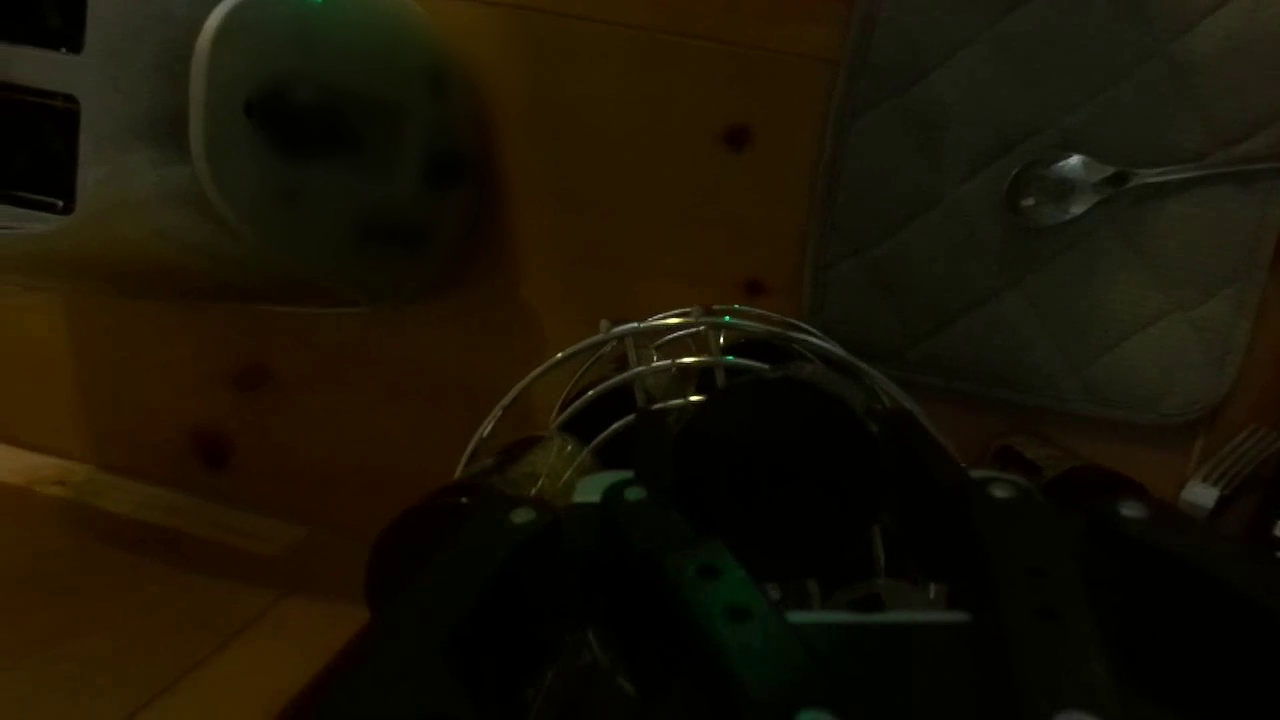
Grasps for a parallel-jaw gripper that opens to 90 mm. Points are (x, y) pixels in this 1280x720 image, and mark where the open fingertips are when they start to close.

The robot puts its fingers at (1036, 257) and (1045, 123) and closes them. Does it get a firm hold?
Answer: Yes

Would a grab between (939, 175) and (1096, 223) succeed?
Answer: No

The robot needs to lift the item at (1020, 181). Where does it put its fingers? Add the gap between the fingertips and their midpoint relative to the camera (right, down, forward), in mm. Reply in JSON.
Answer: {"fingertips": [[1038, 261], [1050, 118]], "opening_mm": 66, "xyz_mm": [188, -82, 346]}

